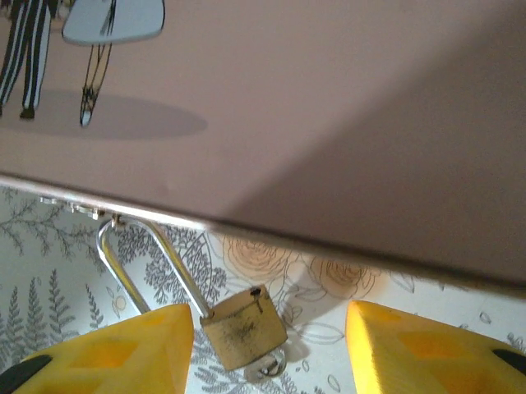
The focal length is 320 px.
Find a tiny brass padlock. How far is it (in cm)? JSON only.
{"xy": [243, 328], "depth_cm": 12.8}
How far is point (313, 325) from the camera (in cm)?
13.9
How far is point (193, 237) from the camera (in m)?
0.165
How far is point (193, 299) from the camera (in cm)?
13.1
